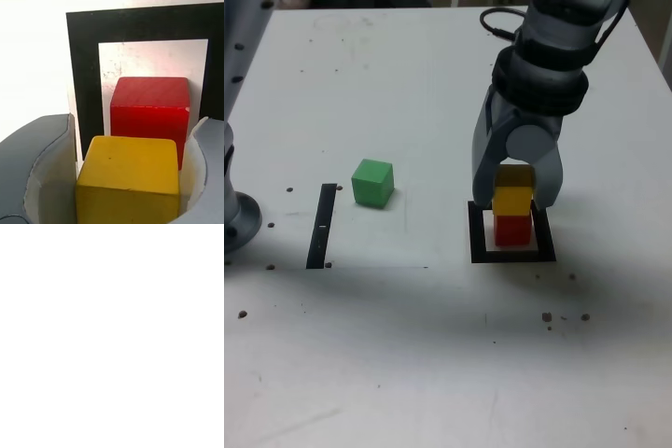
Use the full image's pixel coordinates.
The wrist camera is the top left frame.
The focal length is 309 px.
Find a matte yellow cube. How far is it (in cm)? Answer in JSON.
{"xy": [129, 188], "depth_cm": 11.5}
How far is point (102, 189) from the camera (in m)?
0.12
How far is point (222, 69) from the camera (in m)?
0.17
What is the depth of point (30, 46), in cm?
19.6
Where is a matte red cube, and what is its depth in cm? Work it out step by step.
Pixel: (151, 108)
Opposite edges: (110, 110), (188, 124)
Apparent size = sqrt((188 - 110)^2 + (124 - 110)^2) = 79 px
Physical size: about 4.1 cm
Distance from the camera = focal length * physical size / apparent size = 309 * 4.1 / 79 = 16.0 cm
